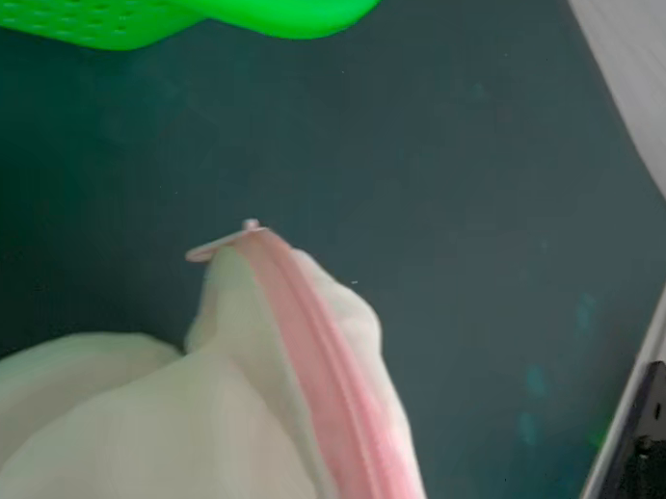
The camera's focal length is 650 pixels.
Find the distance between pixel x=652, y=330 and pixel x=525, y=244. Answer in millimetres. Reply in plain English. distance from pixel x=652, y=330 to pixel x=525, y=244 is roughly 174 mm
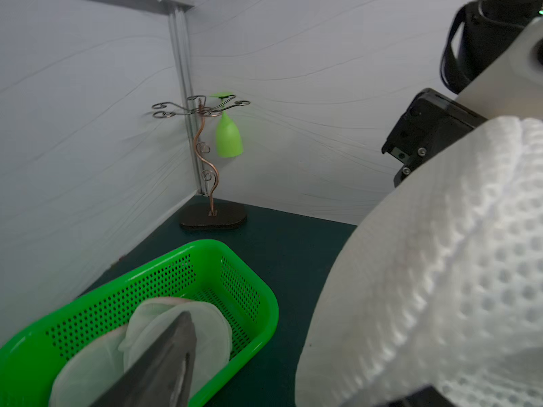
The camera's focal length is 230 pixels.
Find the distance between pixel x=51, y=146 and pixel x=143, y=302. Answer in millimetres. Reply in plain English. distance from pixel x=51, y=146 to pixel x=143, y=302 is roughly 331 mm
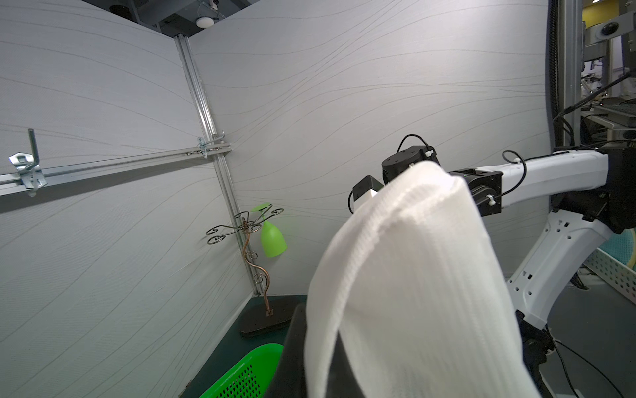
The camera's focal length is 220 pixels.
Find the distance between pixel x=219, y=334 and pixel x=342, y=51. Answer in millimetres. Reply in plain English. distance from pixel x=219, y=334 to pixel x=342, y=51 is roughly 927 mm
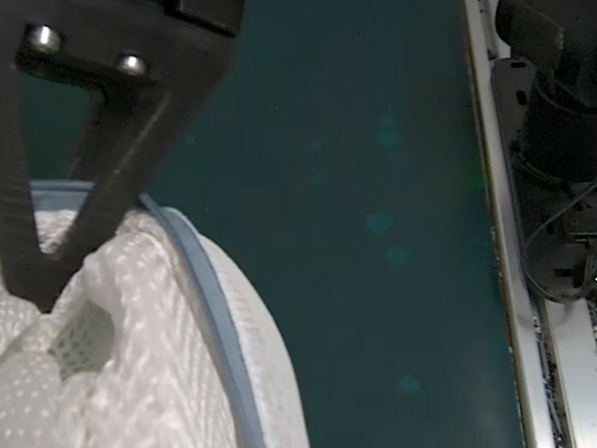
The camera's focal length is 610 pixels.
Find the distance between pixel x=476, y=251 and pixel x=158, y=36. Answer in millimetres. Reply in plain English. distance from pixel x=476, y=251 to pixel x=158, y=36 is roughly 316 mm
